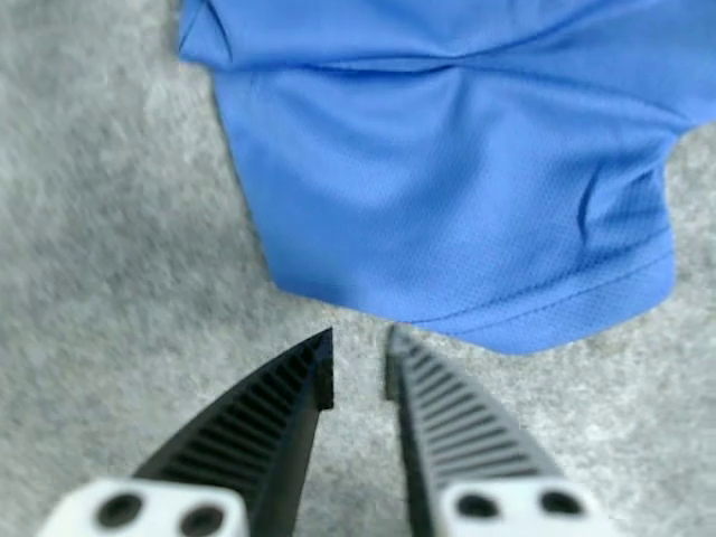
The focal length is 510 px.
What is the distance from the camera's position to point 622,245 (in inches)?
5.54

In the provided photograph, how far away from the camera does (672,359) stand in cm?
14.6

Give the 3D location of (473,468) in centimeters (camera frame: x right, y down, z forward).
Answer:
(2.0, 3.2, 8.1)

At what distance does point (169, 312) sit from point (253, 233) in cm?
3.9

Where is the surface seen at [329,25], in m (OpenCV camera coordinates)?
(-0.005, -0.065, 0.139)

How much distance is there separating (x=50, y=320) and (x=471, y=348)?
139mm

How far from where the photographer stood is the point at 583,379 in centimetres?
15.0

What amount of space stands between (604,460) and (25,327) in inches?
7.58

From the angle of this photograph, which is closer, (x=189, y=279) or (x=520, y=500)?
(x=520, y=500)

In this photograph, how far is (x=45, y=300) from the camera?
0.566 feet

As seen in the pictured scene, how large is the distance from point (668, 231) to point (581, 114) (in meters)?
0.040

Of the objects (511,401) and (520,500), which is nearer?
(520,500)

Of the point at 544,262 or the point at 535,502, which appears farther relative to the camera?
the point at 544,262

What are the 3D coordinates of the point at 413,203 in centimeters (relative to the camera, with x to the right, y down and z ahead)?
(1.9, -1.8, 14.8)

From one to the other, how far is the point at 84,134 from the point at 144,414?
94 mm

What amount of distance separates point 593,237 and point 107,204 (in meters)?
0.147

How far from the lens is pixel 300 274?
156 millimetres

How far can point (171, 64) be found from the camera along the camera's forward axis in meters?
0.155

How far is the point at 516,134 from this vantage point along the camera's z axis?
14.1 centimetres

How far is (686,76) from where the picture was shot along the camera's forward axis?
0.431ft

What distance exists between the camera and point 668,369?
14.6 cm
